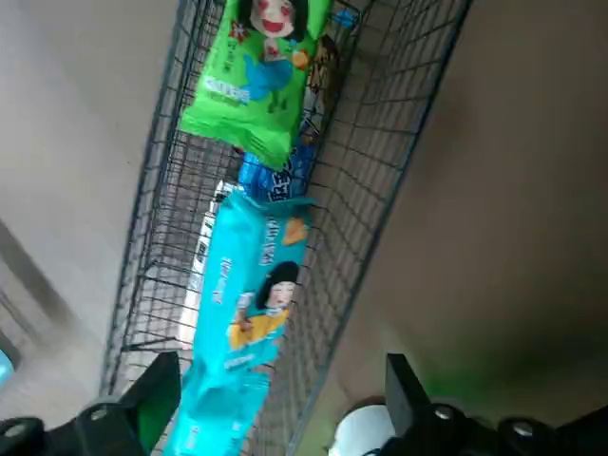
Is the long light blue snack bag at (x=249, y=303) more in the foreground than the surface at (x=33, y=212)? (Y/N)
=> Y.
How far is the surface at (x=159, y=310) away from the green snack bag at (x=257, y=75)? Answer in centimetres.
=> 54.0
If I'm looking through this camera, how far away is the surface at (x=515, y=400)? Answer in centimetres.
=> 70.2
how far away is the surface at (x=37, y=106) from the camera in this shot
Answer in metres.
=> 0.524
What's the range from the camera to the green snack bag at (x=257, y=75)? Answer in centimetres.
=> 16.4
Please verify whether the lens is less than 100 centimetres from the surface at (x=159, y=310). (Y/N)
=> Y.
